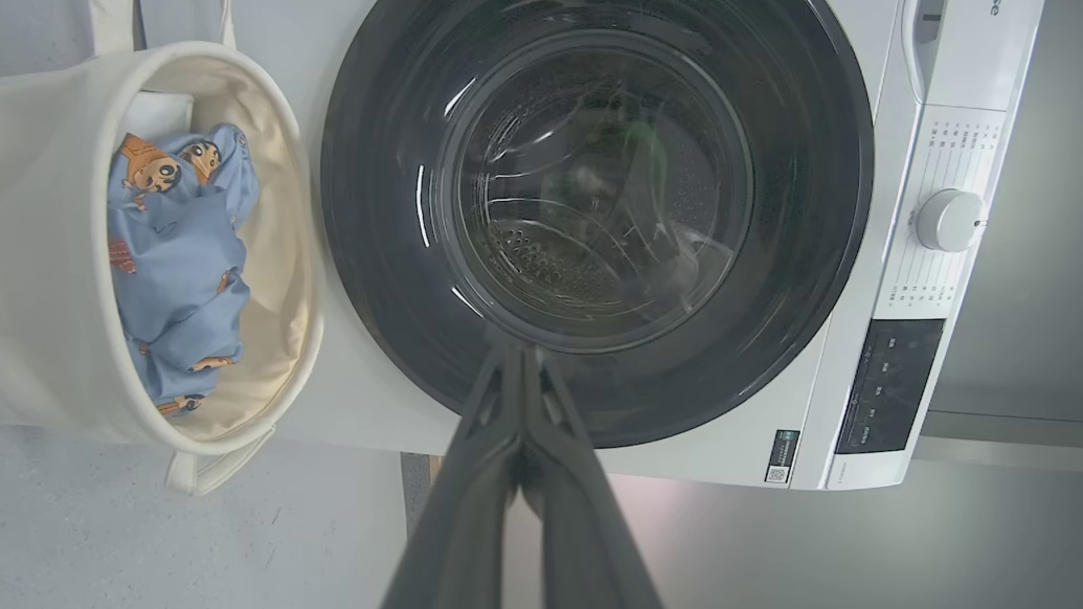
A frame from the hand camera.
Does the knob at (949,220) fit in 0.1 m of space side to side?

Yes

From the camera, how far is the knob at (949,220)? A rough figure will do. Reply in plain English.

The depth of the knob at (949,220) is 45 cm.

